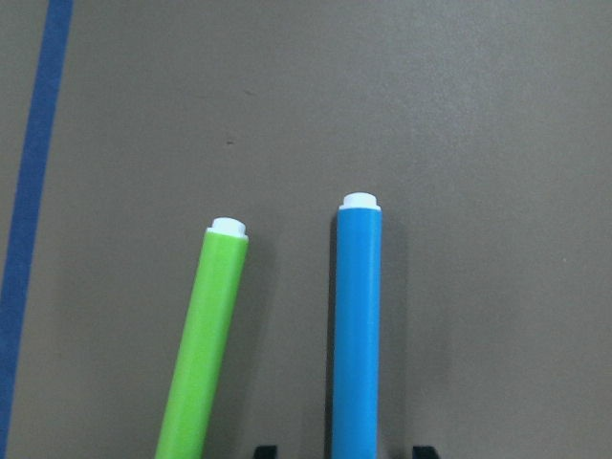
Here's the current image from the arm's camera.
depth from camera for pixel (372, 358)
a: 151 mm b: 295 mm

a

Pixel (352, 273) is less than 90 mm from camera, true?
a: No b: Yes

a

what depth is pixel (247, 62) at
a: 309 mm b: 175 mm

b

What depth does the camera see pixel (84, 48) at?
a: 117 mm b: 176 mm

b

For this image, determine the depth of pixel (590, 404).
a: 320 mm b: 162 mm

b

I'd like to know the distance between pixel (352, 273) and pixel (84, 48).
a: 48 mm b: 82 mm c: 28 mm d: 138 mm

d

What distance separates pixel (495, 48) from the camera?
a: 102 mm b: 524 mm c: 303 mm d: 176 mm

d

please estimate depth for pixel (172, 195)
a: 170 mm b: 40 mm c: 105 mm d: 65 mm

a

